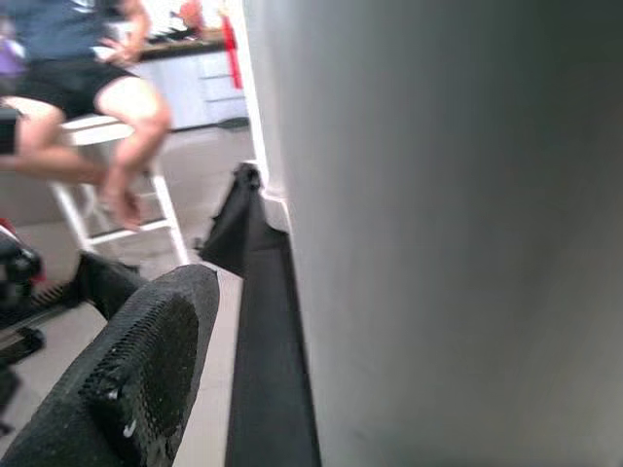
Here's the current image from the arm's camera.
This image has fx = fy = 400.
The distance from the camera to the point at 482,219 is 7.8 cm.
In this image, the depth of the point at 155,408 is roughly 6.6 cm.
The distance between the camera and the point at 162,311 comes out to 7.4 cm.
